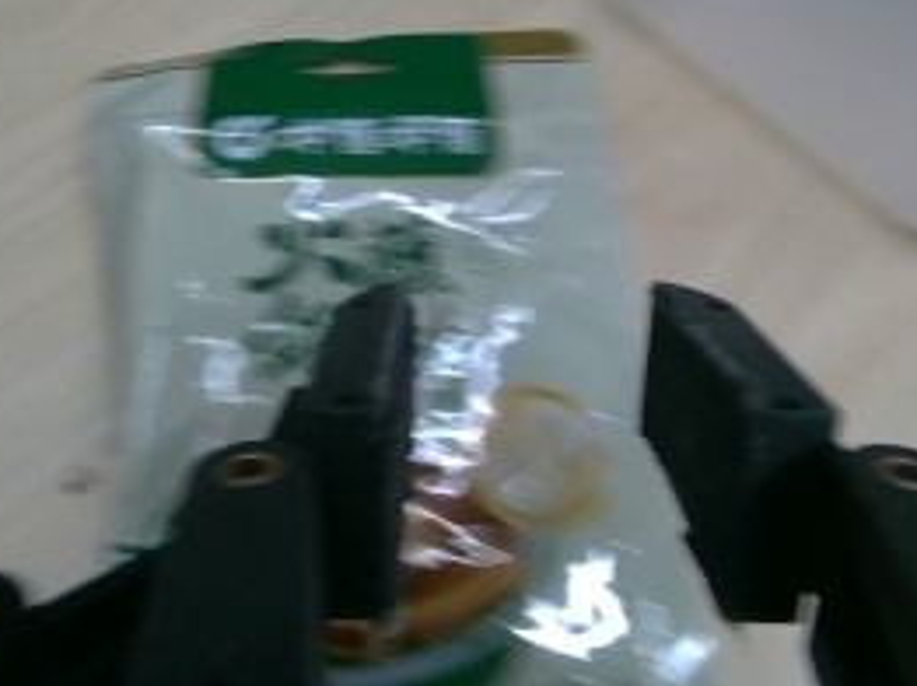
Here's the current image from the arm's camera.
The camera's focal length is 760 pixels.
So how long's the green label near column 358, row 106?
approx. 7.3 cm
